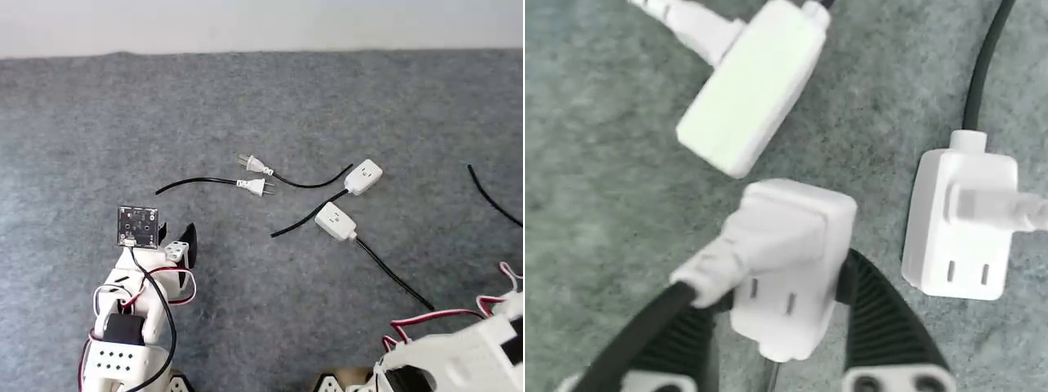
The camera sees the surface at (x=758, y=35) at a depth of ten centimetres.
The surface at (x=625, y=120) appears at a camera distance of thirteen centimetres.
Measured from the camera, the surface at (x=968, y=199) is twelve centimetres away.
The segment joining the surface at (x=758, y=35) and the surface at (x=968, y=199) has a length of eight centimetres.
